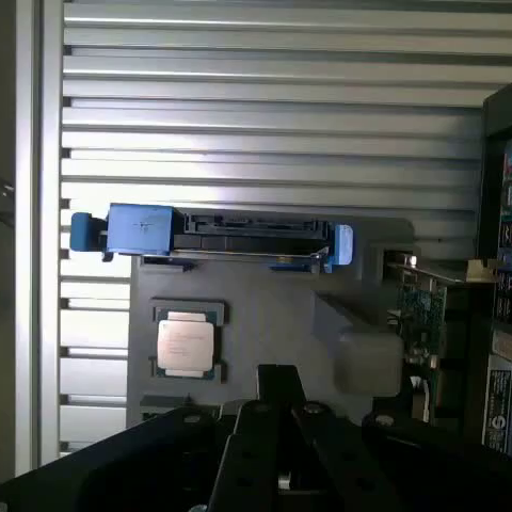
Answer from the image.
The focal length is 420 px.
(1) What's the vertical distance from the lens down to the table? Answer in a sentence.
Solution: The camera is at 0.330 metres.
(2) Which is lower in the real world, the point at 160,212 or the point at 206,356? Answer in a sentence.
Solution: The point at 206,356 is lower.
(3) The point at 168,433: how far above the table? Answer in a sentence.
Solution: It's 0.235 metres up.
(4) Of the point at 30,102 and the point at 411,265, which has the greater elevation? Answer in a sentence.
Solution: The point at 411,265 is higher.
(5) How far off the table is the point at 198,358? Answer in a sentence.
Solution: Its height is 0.021 metres.
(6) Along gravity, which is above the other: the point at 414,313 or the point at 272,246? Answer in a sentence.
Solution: It's the point at 272,246.
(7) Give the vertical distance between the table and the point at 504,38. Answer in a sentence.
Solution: It's 0.000 metres up.
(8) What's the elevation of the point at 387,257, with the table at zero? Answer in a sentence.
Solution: Its height is 0.042 metres.
